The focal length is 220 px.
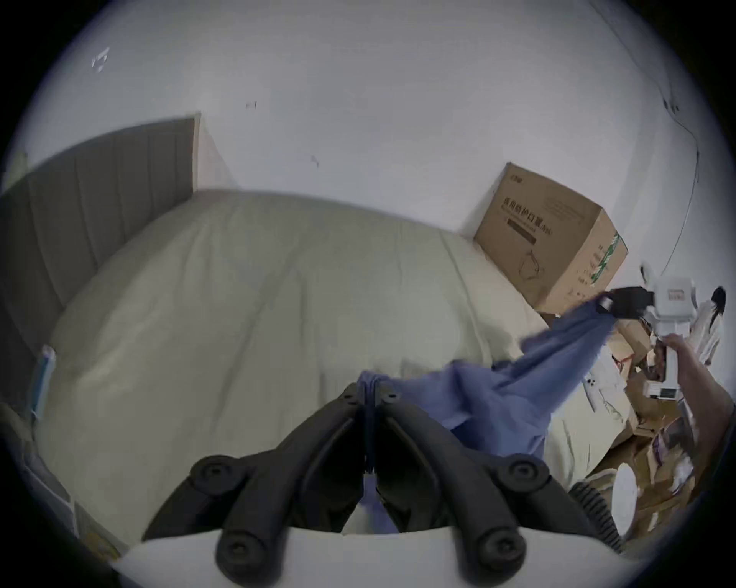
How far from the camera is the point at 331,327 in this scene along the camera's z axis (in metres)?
0.387

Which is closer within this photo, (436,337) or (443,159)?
(436,337)

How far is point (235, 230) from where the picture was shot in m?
0.549

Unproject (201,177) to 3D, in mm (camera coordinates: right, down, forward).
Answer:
(-803, -570, 746)

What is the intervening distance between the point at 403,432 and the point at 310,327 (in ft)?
1.067

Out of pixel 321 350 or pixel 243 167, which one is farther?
pixel 243 167

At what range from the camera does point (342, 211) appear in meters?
0.863

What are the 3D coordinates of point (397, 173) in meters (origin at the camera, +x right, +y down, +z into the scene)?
(0.134, -0.559, 0.897)

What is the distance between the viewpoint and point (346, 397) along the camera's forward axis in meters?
0.097

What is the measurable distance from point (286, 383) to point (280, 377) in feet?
0.044

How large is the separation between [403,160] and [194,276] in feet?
3.009

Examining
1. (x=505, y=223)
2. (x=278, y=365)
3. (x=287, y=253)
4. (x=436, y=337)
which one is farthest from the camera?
(x=505, y=223)

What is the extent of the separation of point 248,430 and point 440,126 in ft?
3.848

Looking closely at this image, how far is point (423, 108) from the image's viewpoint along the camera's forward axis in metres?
0.693

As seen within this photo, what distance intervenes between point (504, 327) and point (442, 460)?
2.021ft

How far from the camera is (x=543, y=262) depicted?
690 mm

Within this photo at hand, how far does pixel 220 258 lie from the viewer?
0.441 metres

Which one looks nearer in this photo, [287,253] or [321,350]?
[321,350]

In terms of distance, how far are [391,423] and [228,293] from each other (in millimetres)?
416

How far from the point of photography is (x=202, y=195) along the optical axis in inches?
28.08

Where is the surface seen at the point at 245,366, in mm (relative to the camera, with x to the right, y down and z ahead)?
(-183, 107, 281)

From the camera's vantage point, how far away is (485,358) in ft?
1.405

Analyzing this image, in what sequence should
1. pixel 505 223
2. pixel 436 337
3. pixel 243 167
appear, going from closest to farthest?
pixel 436 337 < pixel 243 167 < pixel 505 223
